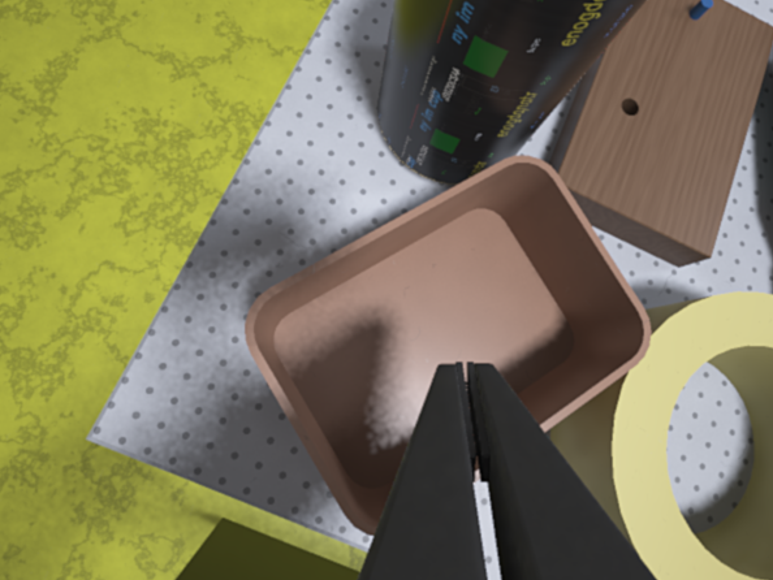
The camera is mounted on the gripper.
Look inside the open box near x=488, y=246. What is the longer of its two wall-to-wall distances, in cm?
11 cm.
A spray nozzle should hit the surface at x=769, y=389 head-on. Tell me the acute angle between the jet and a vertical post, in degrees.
90°.
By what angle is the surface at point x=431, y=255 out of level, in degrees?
0°.
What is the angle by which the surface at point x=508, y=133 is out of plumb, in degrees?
0°.
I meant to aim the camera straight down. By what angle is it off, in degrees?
11°.
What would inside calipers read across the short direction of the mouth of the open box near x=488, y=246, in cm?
7 cm.
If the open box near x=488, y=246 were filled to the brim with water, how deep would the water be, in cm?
5 cm.
